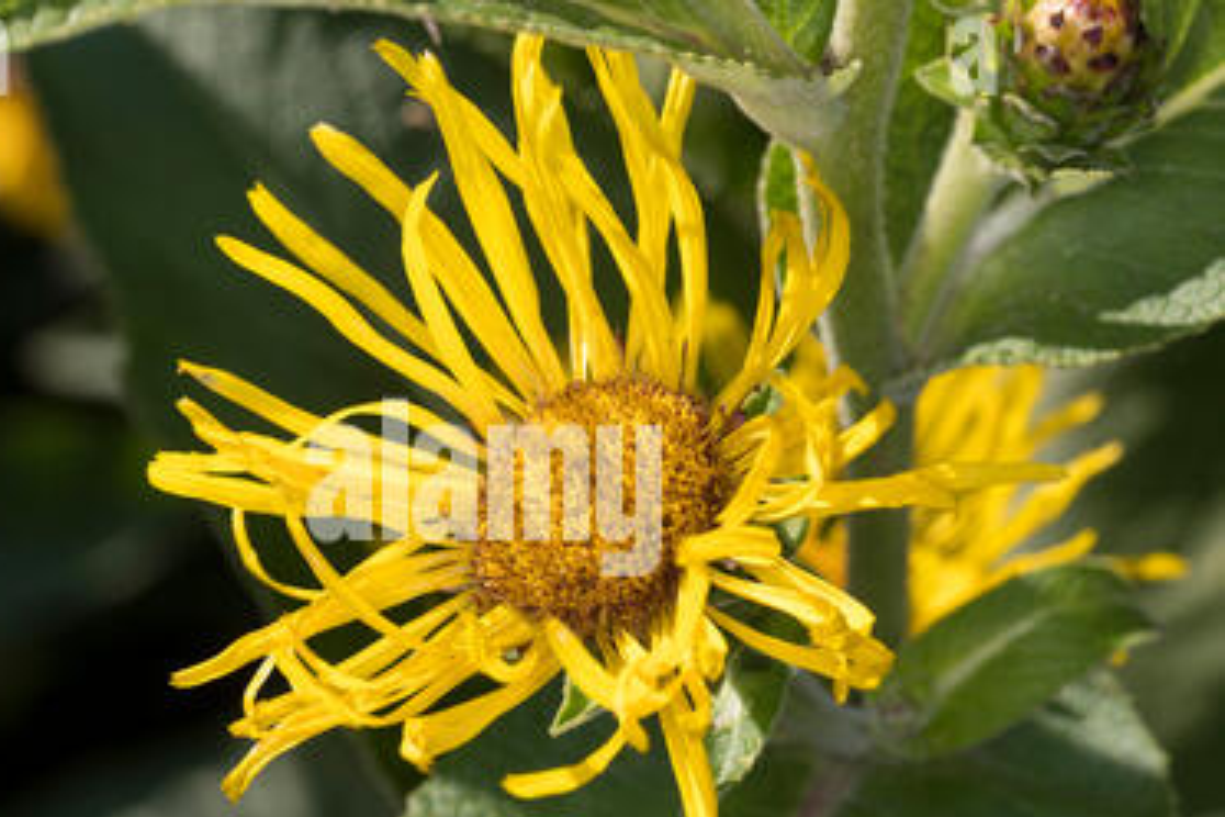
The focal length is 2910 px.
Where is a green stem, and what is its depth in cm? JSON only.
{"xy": [946, 232], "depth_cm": 29.5}
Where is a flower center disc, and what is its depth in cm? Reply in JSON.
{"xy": [597, 505], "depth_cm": 28.8}
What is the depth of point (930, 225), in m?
0.296
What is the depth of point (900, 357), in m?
0.293
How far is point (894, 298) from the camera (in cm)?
29.0
